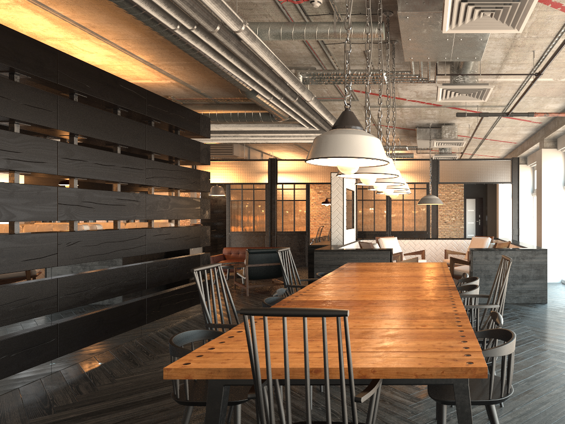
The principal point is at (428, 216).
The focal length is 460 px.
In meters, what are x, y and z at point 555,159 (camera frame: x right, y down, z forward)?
(2.55, -1.13, 9.16)

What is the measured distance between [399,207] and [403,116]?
4.35m

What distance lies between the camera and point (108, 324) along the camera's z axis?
14.8 feet

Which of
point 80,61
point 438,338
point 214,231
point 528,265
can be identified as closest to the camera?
point 438,338

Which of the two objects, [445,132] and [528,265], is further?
[445,132]

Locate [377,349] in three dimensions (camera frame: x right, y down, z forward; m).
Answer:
(-0.20, 0.53, 1.84)

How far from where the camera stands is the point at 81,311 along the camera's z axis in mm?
4223

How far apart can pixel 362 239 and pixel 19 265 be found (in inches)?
279

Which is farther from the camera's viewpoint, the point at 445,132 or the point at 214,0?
the point at 445,132

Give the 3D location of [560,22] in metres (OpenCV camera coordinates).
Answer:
(1.22, -1.78, 4.22)

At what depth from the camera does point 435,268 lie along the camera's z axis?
15.6 ft

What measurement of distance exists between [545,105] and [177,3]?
5622 millimetres

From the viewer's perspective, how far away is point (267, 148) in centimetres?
1195

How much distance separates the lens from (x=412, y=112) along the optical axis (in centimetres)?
783

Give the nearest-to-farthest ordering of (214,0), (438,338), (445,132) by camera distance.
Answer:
1. (438,338)
2. (214,0)
3. (445,132)

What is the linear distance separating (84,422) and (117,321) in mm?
1909

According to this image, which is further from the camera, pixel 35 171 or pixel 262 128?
pixel 262 128

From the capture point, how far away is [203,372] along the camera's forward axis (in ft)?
5.33

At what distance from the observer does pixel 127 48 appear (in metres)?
4.84

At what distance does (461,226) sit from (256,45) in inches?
497

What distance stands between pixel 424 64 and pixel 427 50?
113 cm

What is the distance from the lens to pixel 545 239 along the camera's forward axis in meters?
9.16

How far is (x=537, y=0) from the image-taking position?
2955 mm
